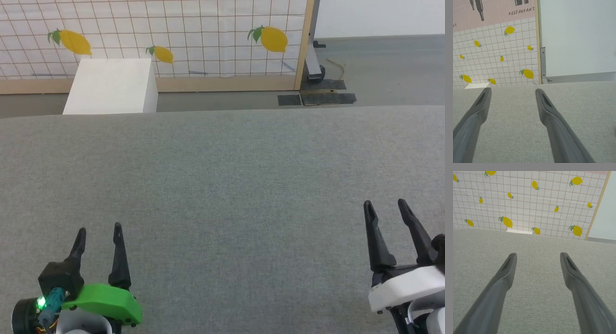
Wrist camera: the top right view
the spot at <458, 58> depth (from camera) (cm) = 87.9
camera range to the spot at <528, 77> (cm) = 97.8
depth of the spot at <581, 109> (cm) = 30.9
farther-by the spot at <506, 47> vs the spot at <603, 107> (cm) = 54.5
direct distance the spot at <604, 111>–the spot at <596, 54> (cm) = 91.0
